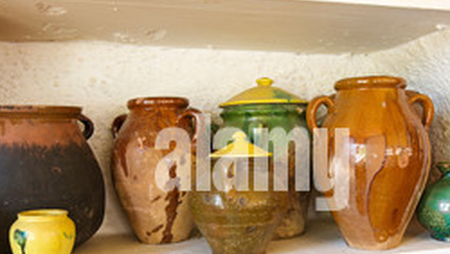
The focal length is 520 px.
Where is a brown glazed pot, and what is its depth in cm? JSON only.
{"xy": [378, 161], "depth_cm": 84.7}
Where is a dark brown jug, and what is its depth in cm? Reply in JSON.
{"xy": [20, 170], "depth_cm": 79.4}
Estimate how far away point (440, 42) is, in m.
1.003
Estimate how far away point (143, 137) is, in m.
0.906
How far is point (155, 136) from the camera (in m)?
0.906
